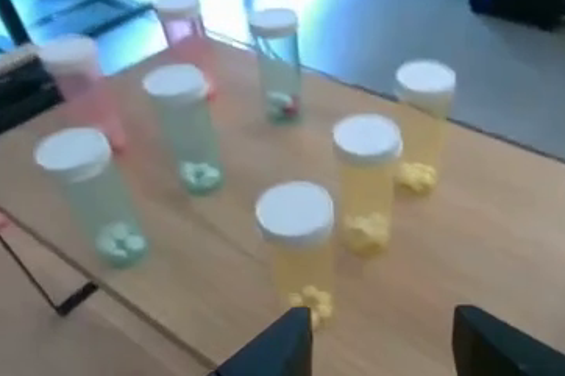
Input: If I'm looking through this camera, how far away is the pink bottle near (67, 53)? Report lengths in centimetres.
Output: 24.9 cm from the camera.
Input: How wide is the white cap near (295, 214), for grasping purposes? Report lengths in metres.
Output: 0.025 m
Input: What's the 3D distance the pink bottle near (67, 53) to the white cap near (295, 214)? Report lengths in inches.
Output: They're about 6.6 in apart.
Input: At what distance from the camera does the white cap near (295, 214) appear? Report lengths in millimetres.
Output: The camera is 169 mm from the white cap near (295, 214).
